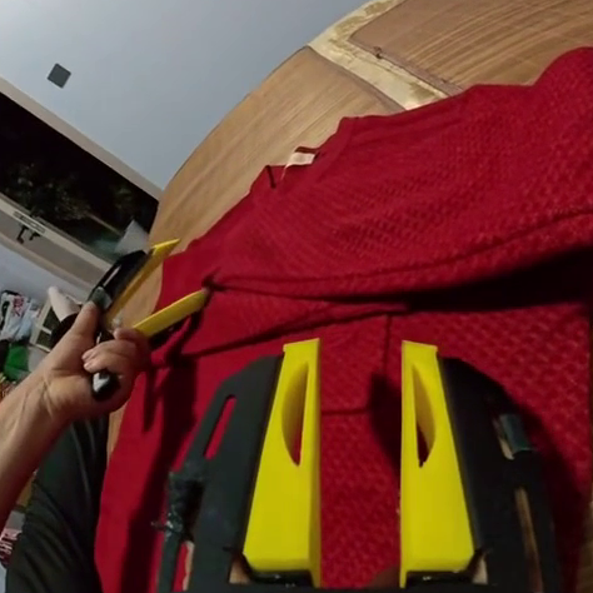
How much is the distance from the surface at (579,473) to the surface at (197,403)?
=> about 31 cm
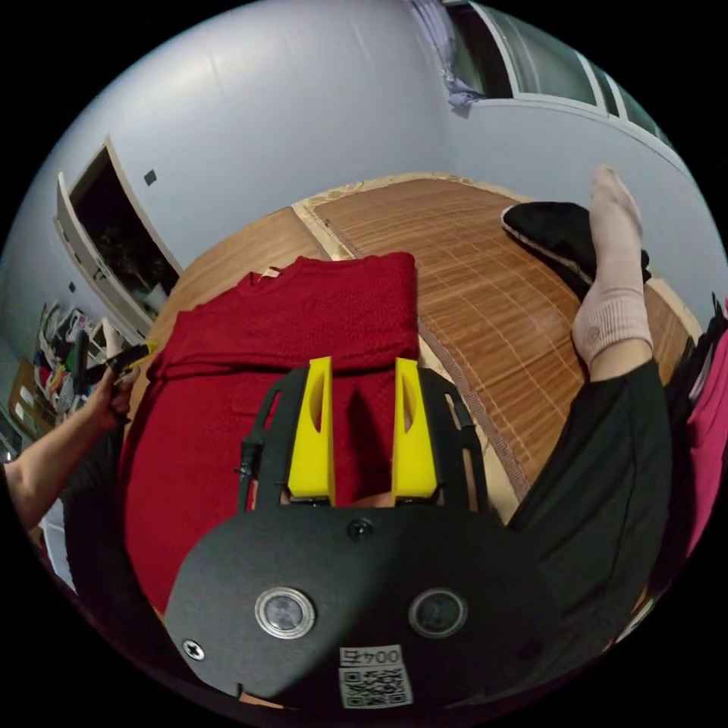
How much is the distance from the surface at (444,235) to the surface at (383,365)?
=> about 37 cm
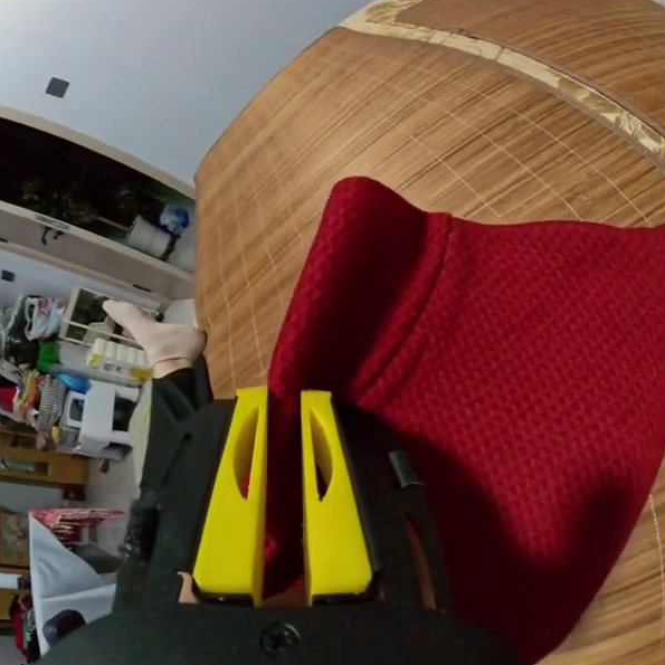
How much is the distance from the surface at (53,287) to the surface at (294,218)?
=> about 249 cm
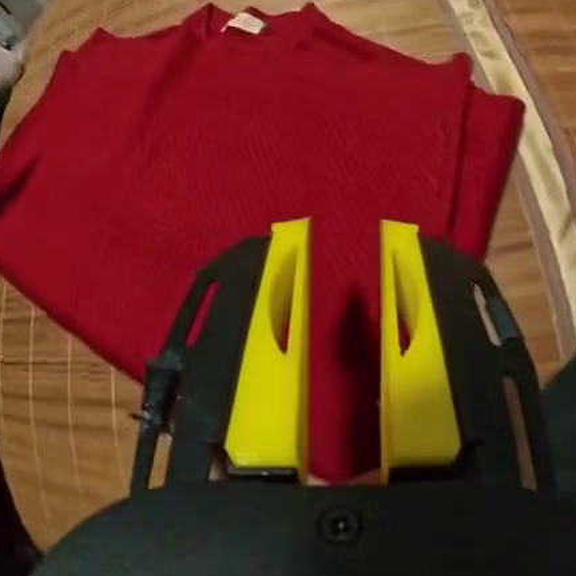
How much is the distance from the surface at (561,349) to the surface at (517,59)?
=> about 28 cm
